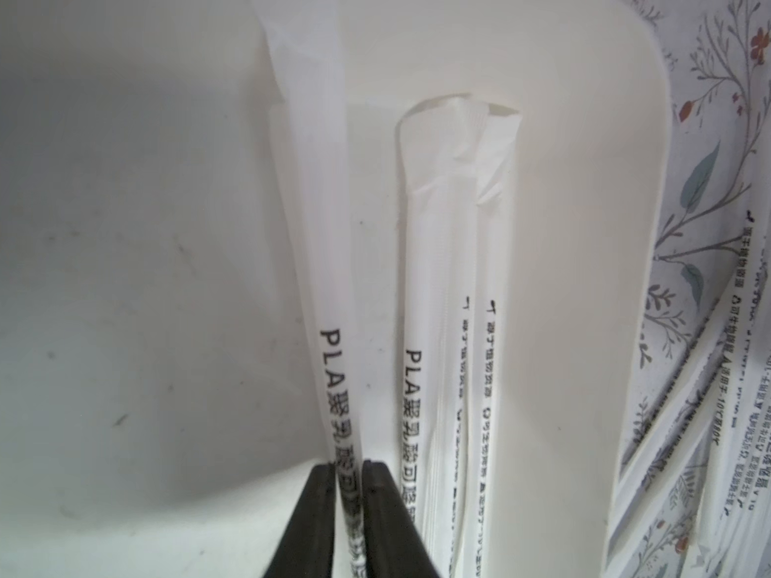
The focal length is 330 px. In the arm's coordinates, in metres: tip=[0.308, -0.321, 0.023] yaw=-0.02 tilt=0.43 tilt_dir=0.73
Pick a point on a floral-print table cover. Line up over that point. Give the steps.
Floral-print table cover: at (718, 38)
Spot straight below the gripper: (358, 480)
Offset right in the image ≈ 0.140 m
Offset up in the image ≈ 0.129 m
Image right, in the arm's axes = (cos(yaw), sin(yaw)) = (cos(-0.02), sin(-0.02)) = (1.000, -0.020)
Image up, in the arm's axes = (-sin(yaw), cos(yaw)) = (0.020, 1.000)
Move = offset right * image right + offset up * image up = 0.140 * (1.000, -0.020) + 0.129 * (0.020, 1.000) = (0.143, 0.126) m
New position = tip + move = (0.308, -0.321) + (0.143, 0.126) = (0.451, -0.195) m
Length of the move = sqrt(0.143^2 + 0.126^2) = 0.191 m
Lined up before the move (within 0.02 m)? 0.191 >= 0.02, so no
